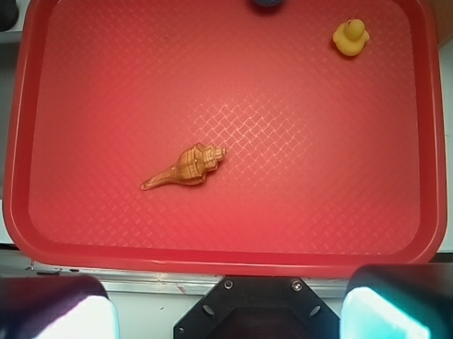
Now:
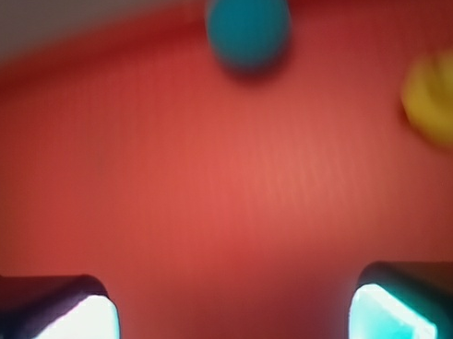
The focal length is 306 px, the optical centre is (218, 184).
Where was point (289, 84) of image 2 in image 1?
[281, 16]
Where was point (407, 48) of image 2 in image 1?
[340, 12]
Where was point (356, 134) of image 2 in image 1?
[309, 47]
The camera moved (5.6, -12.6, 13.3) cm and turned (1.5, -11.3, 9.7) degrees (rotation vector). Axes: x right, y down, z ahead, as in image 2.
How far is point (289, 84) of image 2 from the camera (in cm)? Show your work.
Match in image 1: (281, 16)
Lens distortion: too large to triangulate
Estimated depth ~ 16.4 cm
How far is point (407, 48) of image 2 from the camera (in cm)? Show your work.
Match in image 1: (340, 12)
Lens distortion: too large to triangulate
Estimated depth ~ 15.1 cm
